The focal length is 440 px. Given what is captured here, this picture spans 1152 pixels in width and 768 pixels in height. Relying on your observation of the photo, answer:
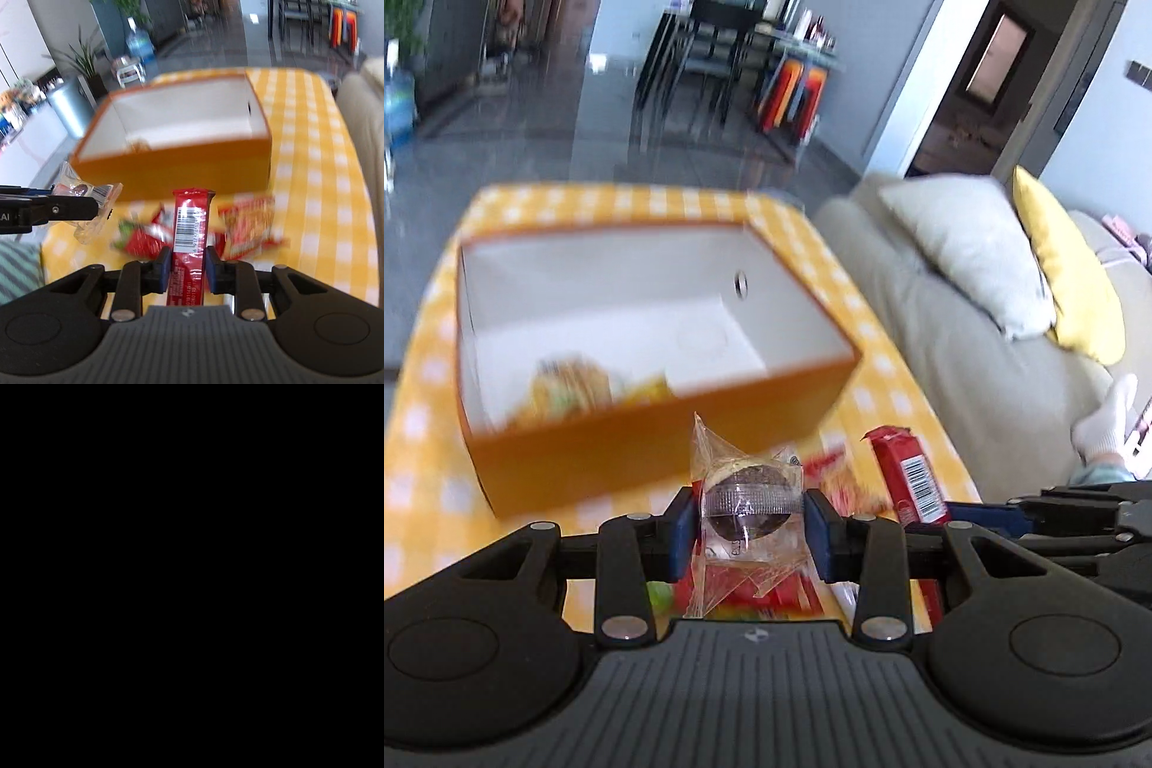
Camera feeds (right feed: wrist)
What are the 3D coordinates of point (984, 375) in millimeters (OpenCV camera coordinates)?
(348, -16, 649)

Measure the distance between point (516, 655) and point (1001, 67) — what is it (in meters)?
5.58

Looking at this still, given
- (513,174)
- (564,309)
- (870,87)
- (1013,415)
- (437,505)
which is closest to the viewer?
(437,505)

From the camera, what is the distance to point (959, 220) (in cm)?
76.5

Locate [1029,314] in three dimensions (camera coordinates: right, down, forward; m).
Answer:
(0.491, -0.132, 0.720)

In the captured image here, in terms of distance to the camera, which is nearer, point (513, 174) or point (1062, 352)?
point (1062, 352)

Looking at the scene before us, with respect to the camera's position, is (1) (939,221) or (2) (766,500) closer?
(2) (766,500)

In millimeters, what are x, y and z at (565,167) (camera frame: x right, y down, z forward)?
(-839, -911, 1545)

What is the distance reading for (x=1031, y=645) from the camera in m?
0.05

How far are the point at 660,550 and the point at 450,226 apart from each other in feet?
4.87

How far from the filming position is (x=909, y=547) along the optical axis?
0.09 metres

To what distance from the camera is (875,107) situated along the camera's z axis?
82.89 inches

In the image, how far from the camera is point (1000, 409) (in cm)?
60.8

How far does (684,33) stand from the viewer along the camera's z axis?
7.384ft

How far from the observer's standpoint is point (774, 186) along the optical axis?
2.01 metres

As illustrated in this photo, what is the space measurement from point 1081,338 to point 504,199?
3.708 ft

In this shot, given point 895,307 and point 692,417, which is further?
point 895,307

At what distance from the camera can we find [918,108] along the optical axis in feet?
6.44

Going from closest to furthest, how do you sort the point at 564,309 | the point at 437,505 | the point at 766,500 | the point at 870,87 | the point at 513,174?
1. the point at 766,500
2. the point at 437,505
3. the point at 564,309
4. the point at 513,174
5. the point at 870,87

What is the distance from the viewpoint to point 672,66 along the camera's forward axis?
2357 millimetres

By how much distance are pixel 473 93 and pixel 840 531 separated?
3481 millimetres

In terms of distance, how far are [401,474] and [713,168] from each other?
6.676ft

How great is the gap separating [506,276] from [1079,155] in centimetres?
172.6
